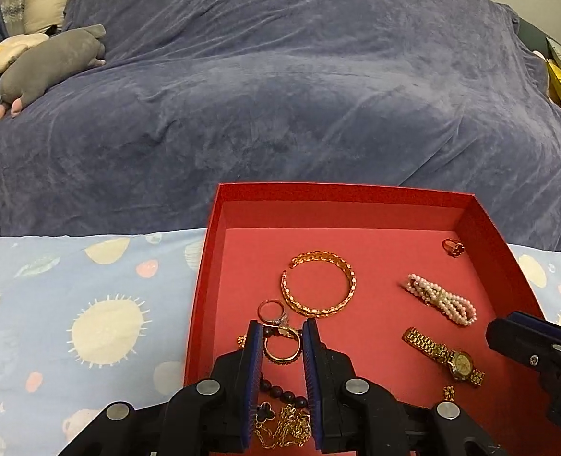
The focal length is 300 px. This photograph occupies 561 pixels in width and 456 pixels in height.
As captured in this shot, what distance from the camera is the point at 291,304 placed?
0.209 metres

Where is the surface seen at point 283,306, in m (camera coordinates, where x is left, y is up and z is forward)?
(-0.002, -0.056, 0.207)

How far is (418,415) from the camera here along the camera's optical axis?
0.064 metres

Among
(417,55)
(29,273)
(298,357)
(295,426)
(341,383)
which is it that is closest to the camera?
(341,383)

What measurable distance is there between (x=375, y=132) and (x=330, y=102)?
4.64 inches

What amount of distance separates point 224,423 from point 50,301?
0.225 meters

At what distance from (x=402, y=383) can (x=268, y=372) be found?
9.1cm

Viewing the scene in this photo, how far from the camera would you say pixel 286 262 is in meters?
0.239

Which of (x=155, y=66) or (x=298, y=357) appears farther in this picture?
(x=155, y=66)

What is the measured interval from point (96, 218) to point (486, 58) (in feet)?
4.764

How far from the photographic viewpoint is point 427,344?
184mm

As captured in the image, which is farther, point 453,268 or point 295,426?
point 453,268

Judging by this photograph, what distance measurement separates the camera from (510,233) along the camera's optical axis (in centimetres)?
68.8

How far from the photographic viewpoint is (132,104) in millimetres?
580

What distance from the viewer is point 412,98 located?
614 mm

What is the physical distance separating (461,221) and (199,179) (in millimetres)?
550

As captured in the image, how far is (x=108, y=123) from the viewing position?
580 millimetres

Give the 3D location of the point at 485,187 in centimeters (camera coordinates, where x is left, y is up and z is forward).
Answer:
(-54.0, 12.0, 64.9)

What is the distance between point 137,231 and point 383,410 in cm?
78.8

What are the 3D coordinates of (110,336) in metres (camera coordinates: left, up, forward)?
(0.125, -0.076, 0.181)

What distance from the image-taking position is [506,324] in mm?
116

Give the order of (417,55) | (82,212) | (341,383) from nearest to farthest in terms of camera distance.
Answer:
(341,383)
(82,212)
(417,55)

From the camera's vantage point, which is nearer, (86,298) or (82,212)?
(86,298)
